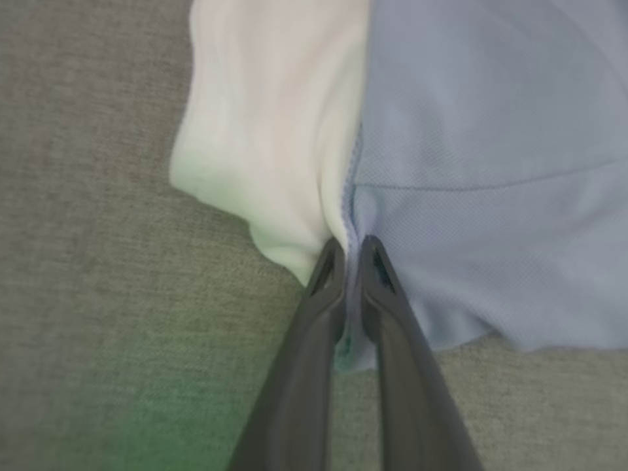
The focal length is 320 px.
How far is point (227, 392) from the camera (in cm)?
8.6
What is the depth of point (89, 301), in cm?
8.4
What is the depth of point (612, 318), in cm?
10.2
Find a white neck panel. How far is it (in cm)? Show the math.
Location: (271, 131)
Opposite edges: (180, 127), (353, 144)
Apparent size = √((353 - 180)² + (144 - 127)²) = 174 px
Actual size ≈ 5.2 cm
Distance from the camera = focal length · actual size / apparent size = 320 · 5.2 / 174 = 9.6 cm
